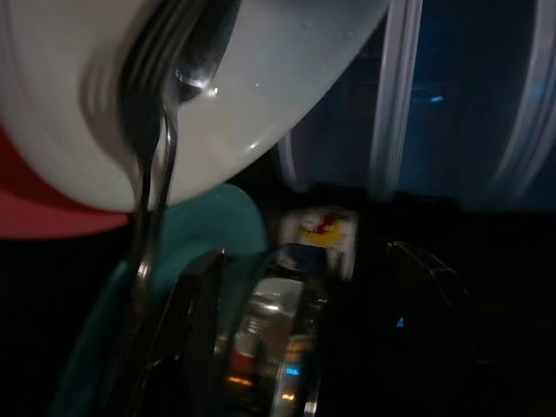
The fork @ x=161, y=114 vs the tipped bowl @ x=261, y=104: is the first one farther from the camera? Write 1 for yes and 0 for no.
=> 0
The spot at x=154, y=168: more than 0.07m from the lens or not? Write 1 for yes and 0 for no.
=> 1
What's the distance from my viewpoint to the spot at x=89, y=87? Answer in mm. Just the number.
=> 116
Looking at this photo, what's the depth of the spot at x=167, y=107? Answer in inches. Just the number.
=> 4.7
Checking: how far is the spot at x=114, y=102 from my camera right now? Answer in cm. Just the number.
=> 11.5
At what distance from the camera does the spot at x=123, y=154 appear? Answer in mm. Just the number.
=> 126
